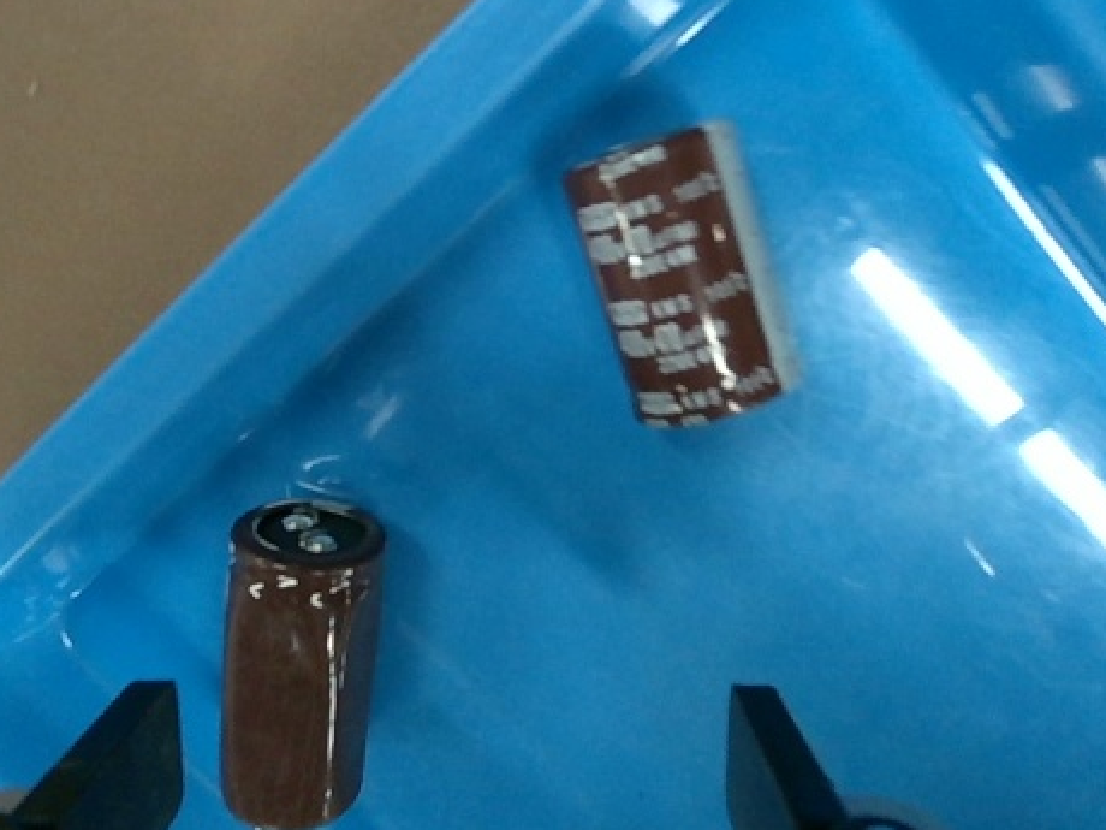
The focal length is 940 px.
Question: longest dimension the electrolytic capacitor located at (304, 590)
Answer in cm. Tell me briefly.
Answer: It measures roughly 6.5cm.

